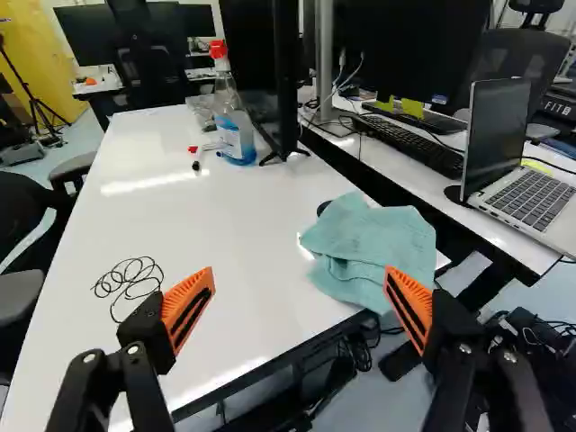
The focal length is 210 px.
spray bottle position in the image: (234, 125)
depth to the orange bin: no orange bin in this image
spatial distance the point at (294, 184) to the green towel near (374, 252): 28.5 cm
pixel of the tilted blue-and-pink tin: no tilted blue-and-pink tin visible
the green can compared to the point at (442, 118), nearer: not in frame
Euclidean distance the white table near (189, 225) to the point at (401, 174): 51.3 cm
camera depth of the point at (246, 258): 35.6 cm
